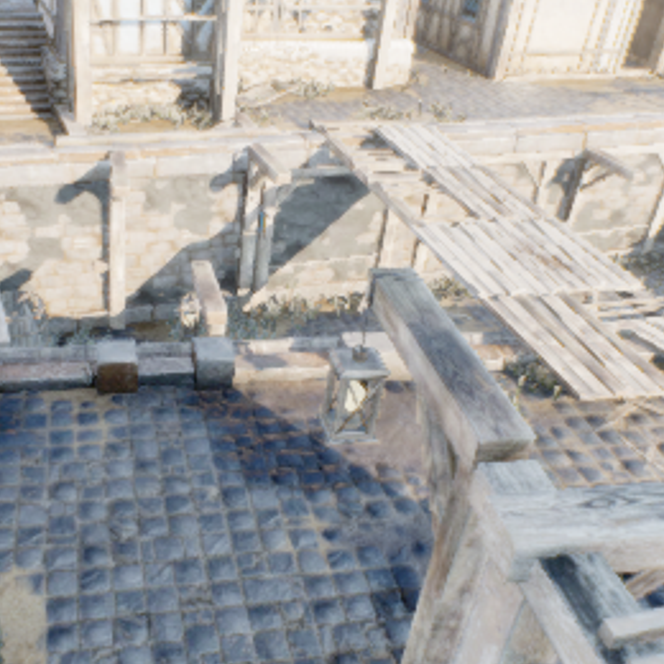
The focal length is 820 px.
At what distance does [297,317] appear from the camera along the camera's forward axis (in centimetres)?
1627

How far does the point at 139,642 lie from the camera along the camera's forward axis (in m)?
5.81

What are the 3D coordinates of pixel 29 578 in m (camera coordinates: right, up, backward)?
(-2.37, -1.92, -6.10)

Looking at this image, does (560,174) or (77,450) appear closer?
(77,450)

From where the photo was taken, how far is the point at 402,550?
699 centimetres

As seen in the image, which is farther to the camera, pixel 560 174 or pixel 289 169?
pixel 560 174

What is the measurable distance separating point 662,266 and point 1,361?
1657 cm

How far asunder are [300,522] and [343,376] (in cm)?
272

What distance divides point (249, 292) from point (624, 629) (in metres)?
13.6

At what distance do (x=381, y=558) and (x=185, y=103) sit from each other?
448 inches

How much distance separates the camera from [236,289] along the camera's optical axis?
52.3 feet

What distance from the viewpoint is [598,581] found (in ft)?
9.77

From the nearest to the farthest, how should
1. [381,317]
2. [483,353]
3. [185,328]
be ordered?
[381,317] → [483,353] → [185,328]

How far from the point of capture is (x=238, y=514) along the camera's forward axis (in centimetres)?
703

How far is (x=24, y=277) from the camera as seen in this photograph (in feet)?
45.5

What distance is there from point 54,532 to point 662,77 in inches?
832

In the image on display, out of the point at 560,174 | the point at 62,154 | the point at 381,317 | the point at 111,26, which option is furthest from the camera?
the point at 560,174

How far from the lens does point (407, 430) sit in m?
8.38

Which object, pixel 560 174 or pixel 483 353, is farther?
pixel 560 174

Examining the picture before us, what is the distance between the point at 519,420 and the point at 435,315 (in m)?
0.87

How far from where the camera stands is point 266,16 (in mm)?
17215

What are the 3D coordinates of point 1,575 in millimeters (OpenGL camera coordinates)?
(-2590, -1896, -6078)

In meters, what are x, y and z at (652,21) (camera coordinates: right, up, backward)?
(8.47, 8.39, -23.31)
